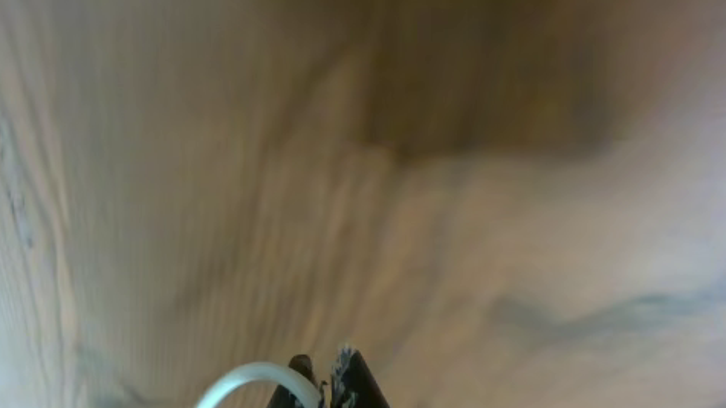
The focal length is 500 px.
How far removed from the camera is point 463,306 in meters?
0.138

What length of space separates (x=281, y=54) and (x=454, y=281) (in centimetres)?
7.7

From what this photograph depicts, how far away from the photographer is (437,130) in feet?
0.393

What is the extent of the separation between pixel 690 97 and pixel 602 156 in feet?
0.058

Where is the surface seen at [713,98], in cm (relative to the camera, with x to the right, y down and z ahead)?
(6.1, -1.8, 9.3)

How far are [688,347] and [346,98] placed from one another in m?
0.097

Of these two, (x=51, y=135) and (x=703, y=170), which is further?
(x=51, y=135)

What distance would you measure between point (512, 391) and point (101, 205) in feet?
0.587

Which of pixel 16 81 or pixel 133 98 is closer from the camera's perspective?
pixel 133 98

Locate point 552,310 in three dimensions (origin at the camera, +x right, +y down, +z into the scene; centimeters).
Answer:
(4.6, 2.6, 12.6)

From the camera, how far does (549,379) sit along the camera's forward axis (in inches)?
5.33

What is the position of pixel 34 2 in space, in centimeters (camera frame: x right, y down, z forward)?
(-12.0, -7.4, 17.2)

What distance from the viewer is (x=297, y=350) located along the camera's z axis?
0.184 meters

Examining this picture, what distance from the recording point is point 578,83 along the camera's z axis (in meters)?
0.102

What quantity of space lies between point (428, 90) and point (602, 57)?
3.5cm

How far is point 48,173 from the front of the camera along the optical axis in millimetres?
220

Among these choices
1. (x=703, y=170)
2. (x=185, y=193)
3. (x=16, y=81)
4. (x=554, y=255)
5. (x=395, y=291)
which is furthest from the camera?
(x=16, y=81)

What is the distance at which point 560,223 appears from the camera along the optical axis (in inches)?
4.57

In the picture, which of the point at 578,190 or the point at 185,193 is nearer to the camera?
the point at 578,190

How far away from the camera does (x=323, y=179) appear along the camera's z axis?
0.469 ft

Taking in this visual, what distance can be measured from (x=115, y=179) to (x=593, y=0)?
0.579ft

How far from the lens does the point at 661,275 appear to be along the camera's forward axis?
11.1cm

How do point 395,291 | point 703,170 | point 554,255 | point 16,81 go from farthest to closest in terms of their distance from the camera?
point 16,81 > point 395,291 > point 554,255 > point 703,170
